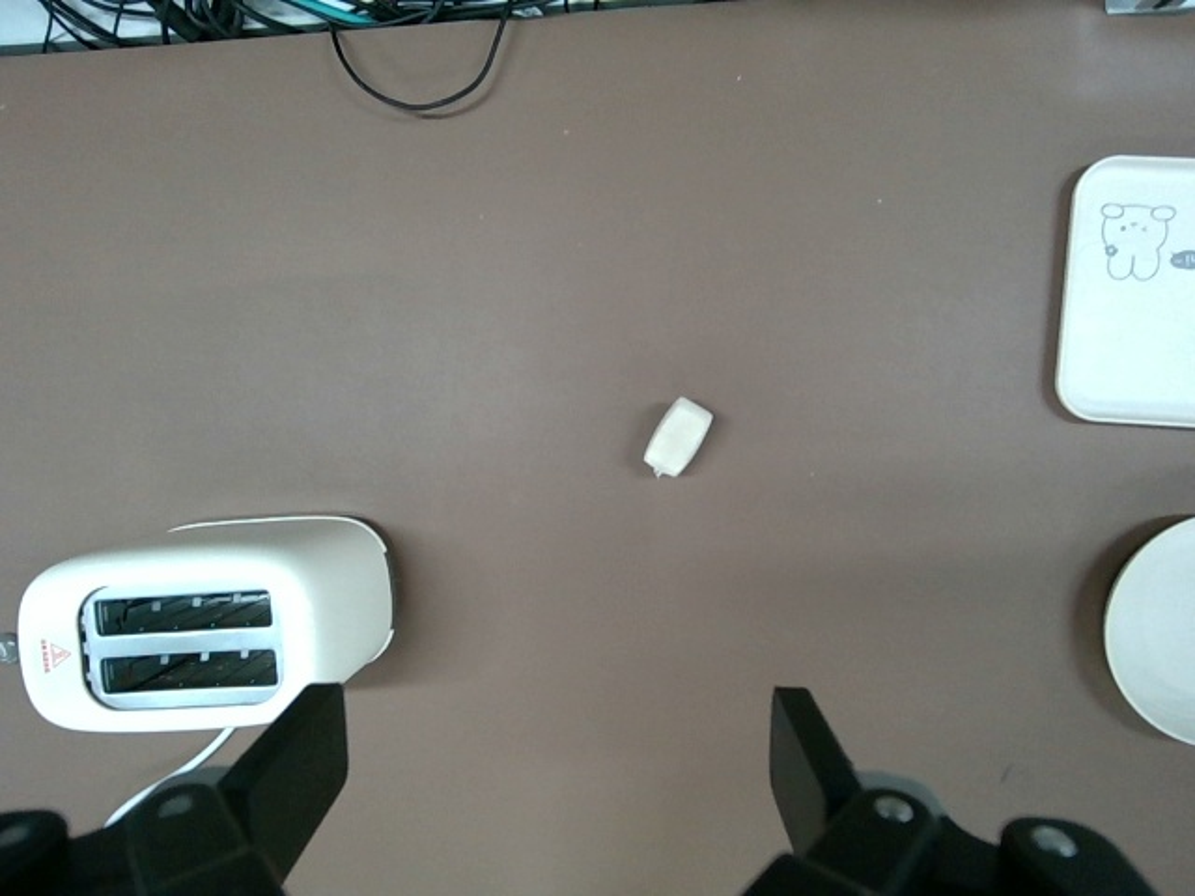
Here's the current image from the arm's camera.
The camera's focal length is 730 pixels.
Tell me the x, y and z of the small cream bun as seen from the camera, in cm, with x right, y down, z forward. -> (6.0, -1.4, 59.7)
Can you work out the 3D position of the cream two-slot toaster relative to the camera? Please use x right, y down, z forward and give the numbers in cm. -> (-30.1, 12.6, 53.3)
